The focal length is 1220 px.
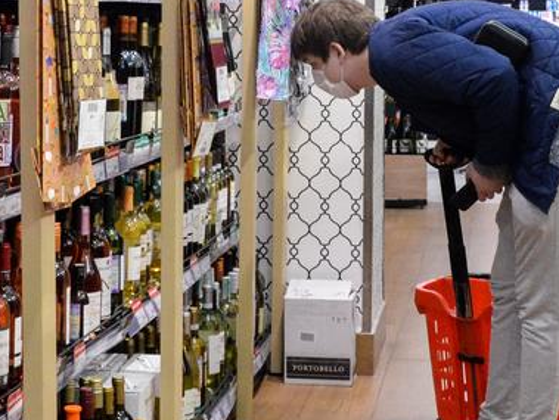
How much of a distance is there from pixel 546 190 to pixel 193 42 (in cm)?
107

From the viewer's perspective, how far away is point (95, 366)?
348 centimetres

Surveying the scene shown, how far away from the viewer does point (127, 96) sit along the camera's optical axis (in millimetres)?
3533

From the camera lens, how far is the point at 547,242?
11.5 feet

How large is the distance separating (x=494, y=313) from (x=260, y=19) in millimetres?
1314

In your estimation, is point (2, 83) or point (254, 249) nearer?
point (2, 83)

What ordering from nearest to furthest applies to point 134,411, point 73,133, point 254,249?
point 73,133, point 134,411, point 254,249

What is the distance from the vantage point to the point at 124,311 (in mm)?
3268

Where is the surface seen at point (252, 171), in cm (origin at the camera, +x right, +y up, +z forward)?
(-9, 13, 426)

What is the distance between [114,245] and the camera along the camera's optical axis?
11.2 ft

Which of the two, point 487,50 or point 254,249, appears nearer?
point 487,50

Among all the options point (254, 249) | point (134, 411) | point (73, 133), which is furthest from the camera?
point (254, 249)

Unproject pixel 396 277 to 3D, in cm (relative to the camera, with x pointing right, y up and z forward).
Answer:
(69, -40, 722)

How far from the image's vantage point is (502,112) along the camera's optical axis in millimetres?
3318

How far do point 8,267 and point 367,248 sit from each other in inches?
97.5

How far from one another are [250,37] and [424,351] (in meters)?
1.94

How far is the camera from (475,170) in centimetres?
354

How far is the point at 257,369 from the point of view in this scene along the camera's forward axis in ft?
15.7

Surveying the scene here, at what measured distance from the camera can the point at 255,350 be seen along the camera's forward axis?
4799 mm

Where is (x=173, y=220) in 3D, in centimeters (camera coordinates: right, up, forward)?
(-28, -3, 323)

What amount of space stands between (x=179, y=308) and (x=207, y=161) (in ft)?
4.04

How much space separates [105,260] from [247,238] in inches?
44.0

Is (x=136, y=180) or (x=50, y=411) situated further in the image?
(x=136, y=180)
